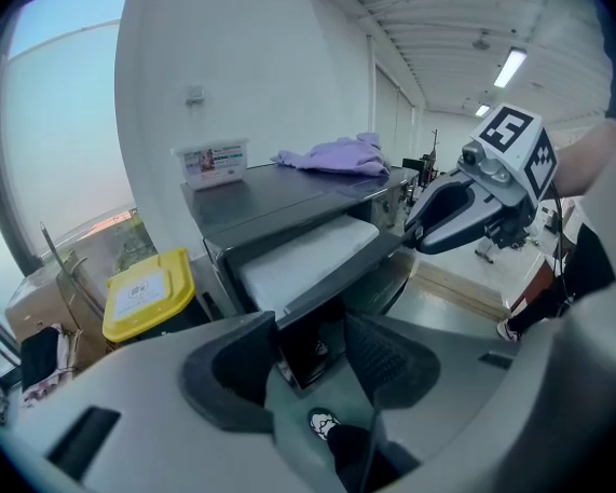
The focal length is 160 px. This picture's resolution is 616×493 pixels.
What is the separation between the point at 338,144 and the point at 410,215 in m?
0.28

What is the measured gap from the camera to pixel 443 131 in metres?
3.31

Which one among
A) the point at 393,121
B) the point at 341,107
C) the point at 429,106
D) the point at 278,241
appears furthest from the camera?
the point at 429,106

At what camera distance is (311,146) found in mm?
1126

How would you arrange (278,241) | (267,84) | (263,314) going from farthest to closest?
1. (267,84)
2. (278,241)
3. (263,314)

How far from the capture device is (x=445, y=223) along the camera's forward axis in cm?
14.5

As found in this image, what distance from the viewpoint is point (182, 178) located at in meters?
0.62

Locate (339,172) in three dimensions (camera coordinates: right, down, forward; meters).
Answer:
(0.068, -0.160, 0.325)

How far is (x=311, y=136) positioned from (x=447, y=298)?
171.3 centimetres

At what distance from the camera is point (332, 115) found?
1.16 metres

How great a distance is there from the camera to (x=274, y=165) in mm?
522

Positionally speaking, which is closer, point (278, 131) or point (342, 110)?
point (278, 131)

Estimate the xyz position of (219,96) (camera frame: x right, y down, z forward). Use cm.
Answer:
(-44.7, -74.3, 55.8)

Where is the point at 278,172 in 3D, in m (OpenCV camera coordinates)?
(-0.079, -0.200, 0.407)

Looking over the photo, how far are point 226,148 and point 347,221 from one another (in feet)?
0.94

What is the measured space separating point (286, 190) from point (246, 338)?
0.741ft

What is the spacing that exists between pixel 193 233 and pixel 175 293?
454 mm

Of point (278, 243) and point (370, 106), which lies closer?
point (278, 243)

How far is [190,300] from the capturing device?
1.495ft

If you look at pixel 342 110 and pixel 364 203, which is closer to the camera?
pixel 364 203

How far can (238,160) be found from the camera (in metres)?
0.31

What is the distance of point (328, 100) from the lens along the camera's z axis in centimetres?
104.9

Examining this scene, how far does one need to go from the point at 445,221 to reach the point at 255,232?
198 millimetres
